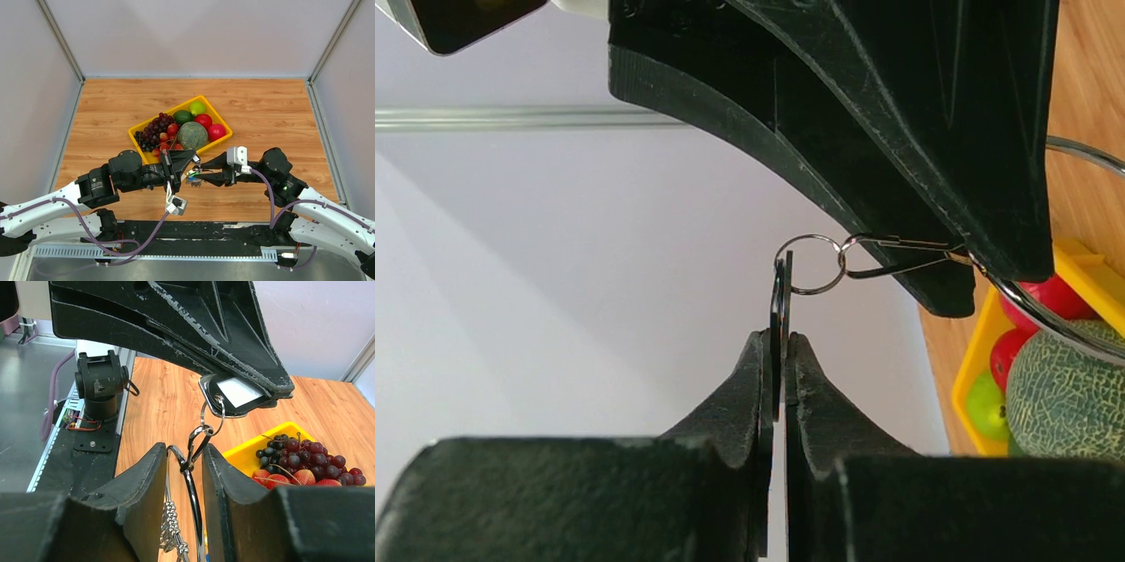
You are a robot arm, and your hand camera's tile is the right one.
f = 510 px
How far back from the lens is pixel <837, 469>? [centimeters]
3.6 centimeters.
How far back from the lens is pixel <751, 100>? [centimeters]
13.5 centimeters.
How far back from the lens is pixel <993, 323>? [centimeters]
50.4 centimeters.
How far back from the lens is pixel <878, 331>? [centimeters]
81.0 centimeters.
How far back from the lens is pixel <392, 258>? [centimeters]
81.1 centimeters.
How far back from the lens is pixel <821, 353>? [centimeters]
79.3 centimeters.
